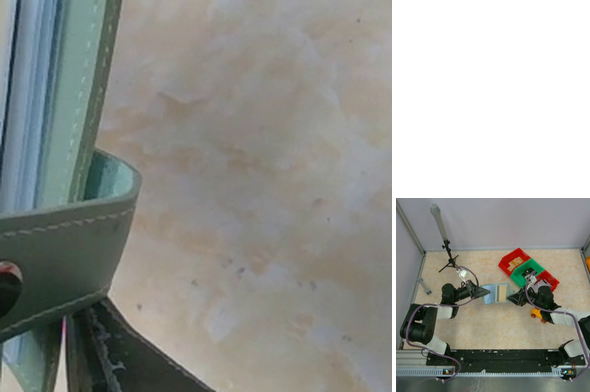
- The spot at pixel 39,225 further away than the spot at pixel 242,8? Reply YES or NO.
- NO
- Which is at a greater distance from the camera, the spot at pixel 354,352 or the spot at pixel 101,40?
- The spot at pixel 354,352
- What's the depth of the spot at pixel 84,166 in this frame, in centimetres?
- 11.4 cm
